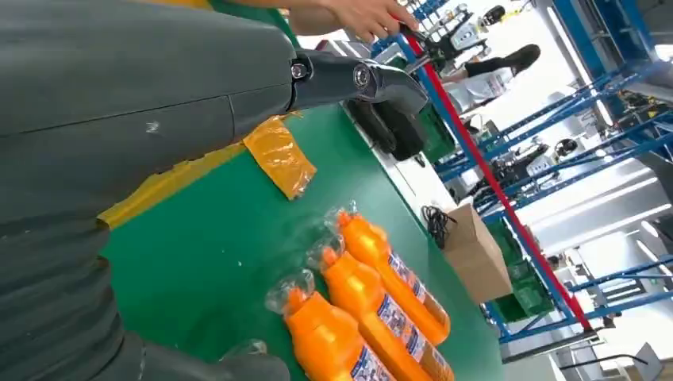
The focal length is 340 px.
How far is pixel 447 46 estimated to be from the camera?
122.74 inches

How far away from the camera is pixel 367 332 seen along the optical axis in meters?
0.428

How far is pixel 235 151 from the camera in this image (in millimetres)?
464

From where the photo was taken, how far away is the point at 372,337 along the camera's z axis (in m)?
0.428

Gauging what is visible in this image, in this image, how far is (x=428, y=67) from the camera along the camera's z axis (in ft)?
6.749

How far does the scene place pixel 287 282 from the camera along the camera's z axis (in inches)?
15.00

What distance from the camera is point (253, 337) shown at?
1.125 ft
